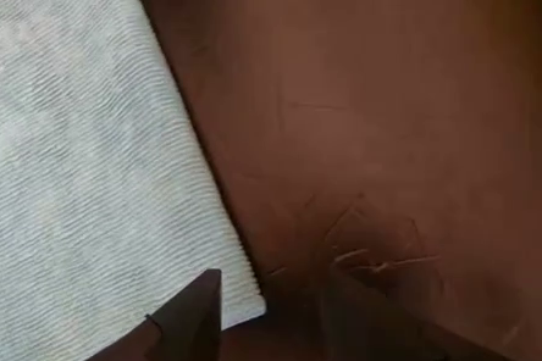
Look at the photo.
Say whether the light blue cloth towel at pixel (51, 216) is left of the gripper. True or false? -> true
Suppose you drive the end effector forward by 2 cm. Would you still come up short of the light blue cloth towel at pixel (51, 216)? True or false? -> true
